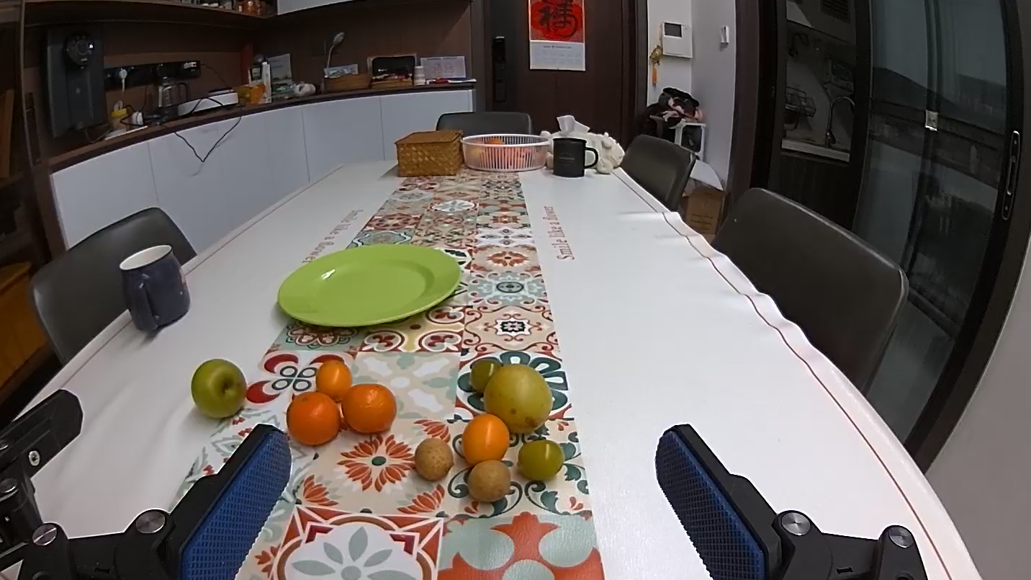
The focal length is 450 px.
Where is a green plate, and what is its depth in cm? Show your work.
Position in the image: (368, 284)
Endpoints: (278, 297), (460, 273)
Size in pixels = √((460 − 278)² + (297 − 273)²) = 184 px
Physical size ≈ 21.9 cm
Depth = focal length × physical size / size in pixels = 450 × 21.9 / 184 = 53.6 cm
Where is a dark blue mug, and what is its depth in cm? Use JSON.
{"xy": [157, 297], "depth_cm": 44.2}
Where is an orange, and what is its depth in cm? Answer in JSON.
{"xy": [368, 405], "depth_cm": 30.2}
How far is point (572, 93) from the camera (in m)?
2.418
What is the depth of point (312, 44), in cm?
214.8
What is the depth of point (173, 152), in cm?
113.6
